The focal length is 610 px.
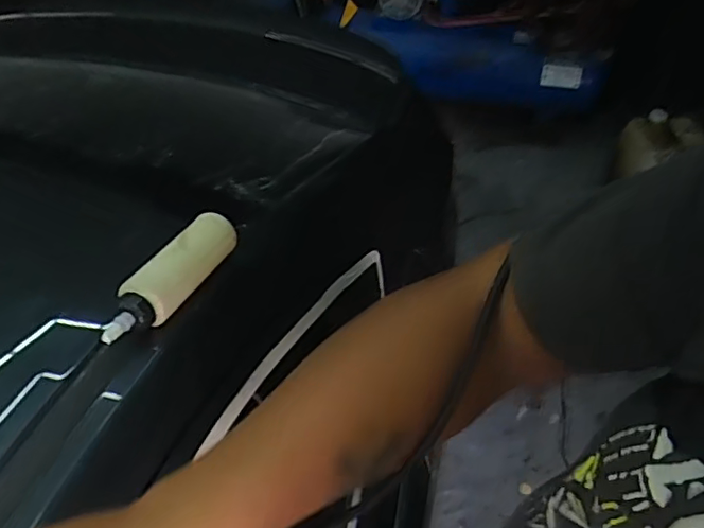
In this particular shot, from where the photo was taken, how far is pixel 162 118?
1.586 meters

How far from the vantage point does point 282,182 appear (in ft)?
3.126

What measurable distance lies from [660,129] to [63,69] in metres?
2.237

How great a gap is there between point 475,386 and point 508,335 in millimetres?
37

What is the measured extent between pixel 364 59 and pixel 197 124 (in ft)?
1.538

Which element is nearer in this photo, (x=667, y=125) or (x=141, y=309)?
(x=141, y=309)

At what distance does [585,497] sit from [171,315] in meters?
0.416

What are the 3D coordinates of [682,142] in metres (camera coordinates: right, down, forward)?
(1.391, -0.511, 2.584)

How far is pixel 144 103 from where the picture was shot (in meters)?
1.562

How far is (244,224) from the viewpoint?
0.806m

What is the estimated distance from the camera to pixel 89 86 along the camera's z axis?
5.070 ft

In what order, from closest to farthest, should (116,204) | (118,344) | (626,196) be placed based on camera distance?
(626,196), (118,344), (116,204)

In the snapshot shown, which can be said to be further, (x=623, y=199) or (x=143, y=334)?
(x=143, y=334)

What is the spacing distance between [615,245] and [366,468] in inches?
7.39

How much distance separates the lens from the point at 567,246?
35.1 cm

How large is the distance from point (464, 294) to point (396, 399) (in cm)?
7.9

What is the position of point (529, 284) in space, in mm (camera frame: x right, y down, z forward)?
(104, 12, 360)

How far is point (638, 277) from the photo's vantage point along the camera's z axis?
35.1 centimetres

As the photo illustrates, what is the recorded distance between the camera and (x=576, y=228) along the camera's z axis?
0.347 meters

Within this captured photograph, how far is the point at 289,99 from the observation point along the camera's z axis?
54.98 inches

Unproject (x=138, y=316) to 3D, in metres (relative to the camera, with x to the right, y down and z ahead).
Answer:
(-0.205, 0.050, 0.588)

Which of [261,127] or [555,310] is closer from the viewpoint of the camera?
[555,310]

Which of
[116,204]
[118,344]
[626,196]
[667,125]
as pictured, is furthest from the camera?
[667,125]
